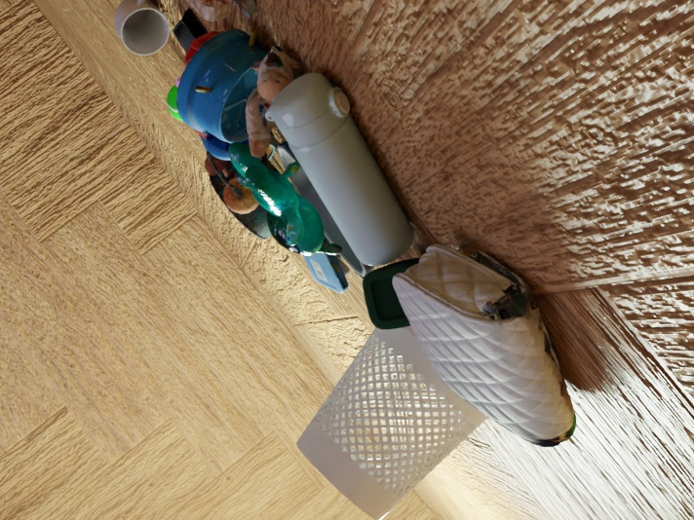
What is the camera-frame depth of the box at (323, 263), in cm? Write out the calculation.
Edge pixels: (297, 186), (343, 292)
Physical size across the view ≈ 16.3 cm
Apparent size = √((343 - 297)² + (292 - 186)²) = 116 px
Focal length ≈ 890 px
Depth = focal length × physical size / apparent size = 890 × 16.3 / 116 = 125.1 cm
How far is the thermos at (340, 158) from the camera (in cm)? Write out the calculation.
Edge pixels: (292, 81), (400, 257)
Physical size across the view ≈ 20.0 cm
Apparent size = √((400 - 292)² + (257 - 81)²) = 206 px
Depth = focal length × physical size / apparent size = 890 × 20.0 / 206 = 86.4 cm
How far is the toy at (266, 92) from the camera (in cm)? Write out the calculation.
Edge pixels: (292, 55), (251, 153)
Physical size across the view ≈ 10.6 cm
Apparent size = √((292 - 251)² + (153 - 55)²) = 106 px
Depth = focal length × physical size / apparent size = 890 × 10.6 / 106 = 89.0 cm
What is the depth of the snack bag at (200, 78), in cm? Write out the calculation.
Edge pixels: (211, 32), (195, 130)
Physical size across the view ≈ 12.0 cm
Apparent size = √((211 - 195)² + (130 - 32)²) = 99 px
Depth = focal length × physical size / apparent size = 890 × 12.0 / 99 = 107.9 cm
